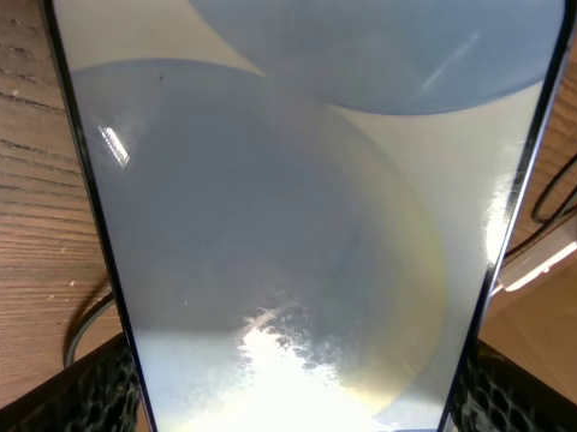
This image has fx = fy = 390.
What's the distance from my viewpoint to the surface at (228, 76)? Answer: Around 6.6 centimetres
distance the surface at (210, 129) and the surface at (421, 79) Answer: Around 3.7 centimetres
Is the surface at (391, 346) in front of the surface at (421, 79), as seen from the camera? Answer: No
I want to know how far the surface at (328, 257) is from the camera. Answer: Around 8.1 centimetres
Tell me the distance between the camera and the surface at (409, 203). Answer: Around 7.5 centimetres
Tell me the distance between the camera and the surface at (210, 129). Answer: Around 7.0 centimetres
